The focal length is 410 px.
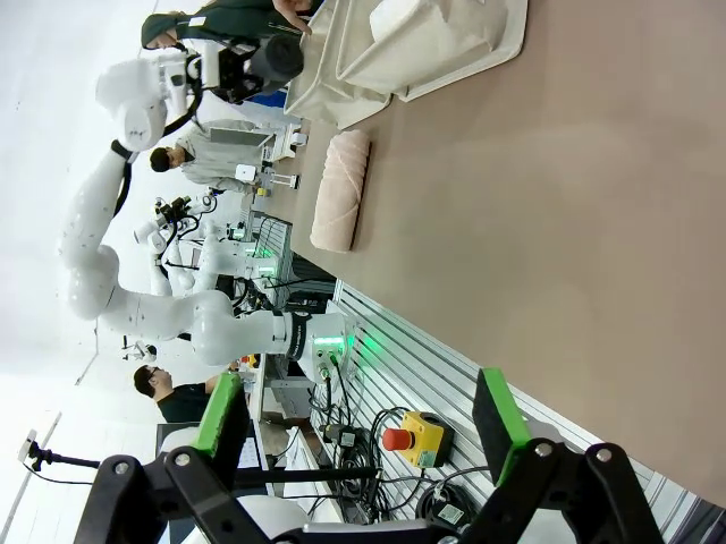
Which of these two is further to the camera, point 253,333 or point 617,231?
point 253,333

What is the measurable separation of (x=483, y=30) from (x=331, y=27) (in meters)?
0.33

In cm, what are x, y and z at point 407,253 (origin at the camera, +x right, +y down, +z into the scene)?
(5.9, -3.6, 54.6)

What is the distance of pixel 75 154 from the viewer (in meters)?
4.02

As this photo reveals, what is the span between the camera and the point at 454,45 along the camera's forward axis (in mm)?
379

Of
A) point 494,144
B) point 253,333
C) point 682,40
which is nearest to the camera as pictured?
point 682,40

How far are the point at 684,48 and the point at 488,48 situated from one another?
221mm

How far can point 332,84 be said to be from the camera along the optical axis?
0.61m

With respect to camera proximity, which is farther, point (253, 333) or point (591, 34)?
point (253, 333)

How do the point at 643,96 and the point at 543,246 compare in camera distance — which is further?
the point at 543,246

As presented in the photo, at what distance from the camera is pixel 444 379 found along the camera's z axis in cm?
67.3

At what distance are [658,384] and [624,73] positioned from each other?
0.24 meters

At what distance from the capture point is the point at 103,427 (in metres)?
3.65

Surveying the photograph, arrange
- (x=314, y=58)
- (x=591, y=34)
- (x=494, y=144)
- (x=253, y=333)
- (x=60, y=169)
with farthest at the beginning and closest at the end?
1. (x=60, y=169)
2. (x=253, y=333)
3. (x=314, y=58)
4. (x=494, y=144)
5. (x=591, y=34)

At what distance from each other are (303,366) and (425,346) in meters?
0.43

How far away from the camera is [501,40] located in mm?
376

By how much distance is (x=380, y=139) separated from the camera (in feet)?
2.19

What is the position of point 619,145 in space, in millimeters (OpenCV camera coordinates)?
(195, -103, 261)

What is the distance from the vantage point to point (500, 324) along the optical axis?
1.211ft

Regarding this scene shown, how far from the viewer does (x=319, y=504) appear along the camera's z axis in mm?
1000

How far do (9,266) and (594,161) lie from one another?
5.88 m

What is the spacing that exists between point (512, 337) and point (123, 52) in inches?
220.33

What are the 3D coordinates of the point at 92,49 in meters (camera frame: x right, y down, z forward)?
(-3.370, -2.879, 3.768)
